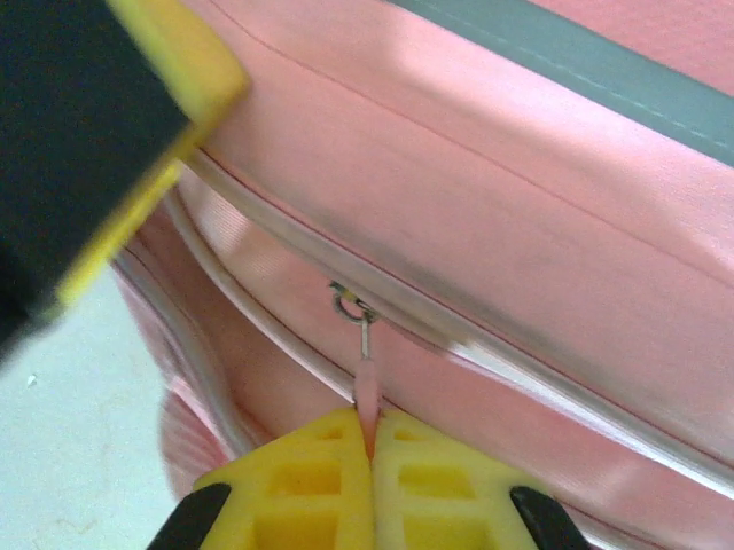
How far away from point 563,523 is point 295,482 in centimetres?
4.0

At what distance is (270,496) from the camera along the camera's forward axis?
0.204 ft

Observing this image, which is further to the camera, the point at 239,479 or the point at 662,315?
the point at 662,315

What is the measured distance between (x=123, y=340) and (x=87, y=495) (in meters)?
0.075

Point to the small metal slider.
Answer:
[350,304]

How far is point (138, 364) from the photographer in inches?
8.00

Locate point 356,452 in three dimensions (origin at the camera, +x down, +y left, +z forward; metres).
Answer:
(0.029, 0.001, 0.074)

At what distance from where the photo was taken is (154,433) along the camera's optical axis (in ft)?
0.657

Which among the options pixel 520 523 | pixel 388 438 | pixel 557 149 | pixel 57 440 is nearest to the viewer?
pixel 520 523

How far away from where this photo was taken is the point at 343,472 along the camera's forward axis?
0.225 feet

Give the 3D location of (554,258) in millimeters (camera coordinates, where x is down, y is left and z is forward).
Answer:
(-4, -58, 135)

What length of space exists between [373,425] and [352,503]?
25mm

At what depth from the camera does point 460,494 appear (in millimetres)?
71

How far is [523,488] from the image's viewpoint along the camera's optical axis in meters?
0.063

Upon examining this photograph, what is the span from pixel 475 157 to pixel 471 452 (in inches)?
3.61

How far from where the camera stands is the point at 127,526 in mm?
203

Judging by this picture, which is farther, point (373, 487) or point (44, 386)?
point (44, 386)

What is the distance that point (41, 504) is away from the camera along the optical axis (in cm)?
21.2
